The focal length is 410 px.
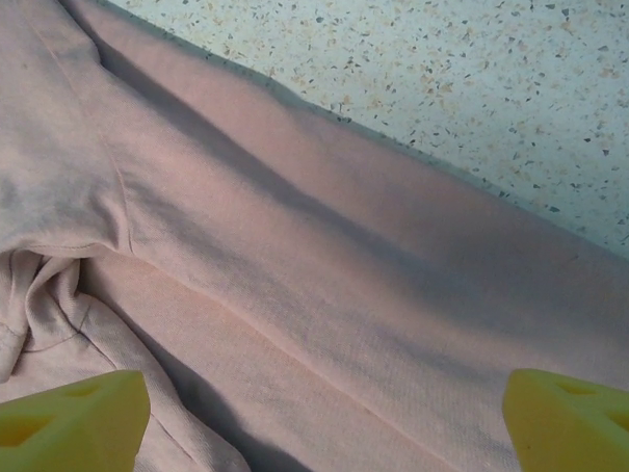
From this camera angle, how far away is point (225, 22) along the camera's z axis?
0.21 metres

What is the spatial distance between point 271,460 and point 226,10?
21.4 centimetres

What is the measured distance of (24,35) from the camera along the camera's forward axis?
0.23m

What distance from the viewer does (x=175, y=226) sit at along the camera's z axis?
19.1 cm

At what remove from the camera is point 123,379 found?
8.5cm

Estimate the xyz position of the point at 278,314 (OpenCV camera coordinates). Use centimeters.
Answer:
(-1.6, 3.4, 17.6)

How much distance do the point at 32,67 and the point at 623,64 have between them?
0.29m

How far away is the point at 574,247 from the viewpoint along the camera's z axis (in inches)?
6.31

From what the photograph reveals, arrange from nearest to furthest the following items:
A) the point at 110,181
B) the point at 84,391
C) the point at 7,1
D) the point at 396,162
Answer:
the point at 84,391, the point at 396,162, the point at 110,181, the point at 7,1

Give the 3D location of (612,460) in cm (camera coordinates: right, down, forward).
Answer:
(4.5, 3.4, 6.0)

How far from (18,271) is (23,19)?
151mm

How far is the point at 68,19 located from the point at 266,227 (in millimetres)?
169

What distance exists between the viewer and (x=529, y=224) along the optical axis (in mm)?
165

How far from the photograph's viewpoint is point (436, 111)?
179mm

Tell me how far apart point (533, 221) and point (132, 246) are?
174mm

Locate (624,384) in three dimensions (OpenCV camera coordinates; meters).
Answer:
(0.116, 0.056, 0.150)

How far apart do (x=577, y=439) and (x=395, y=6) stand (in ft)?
0.61

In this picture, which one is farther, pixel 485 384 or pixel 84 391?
pixel 485 384

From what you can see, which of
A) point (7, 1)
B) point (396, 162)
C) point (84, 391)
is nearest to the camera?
point (84, 391)

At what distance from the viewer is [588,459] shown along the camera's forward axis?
0.213ft

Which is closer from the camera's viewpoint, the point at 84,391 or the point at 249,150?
the point at 84,391

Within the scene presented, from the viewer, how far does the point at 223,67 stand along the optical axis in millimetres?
203

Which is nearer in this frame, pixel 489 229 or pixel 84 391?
pixel 84 391
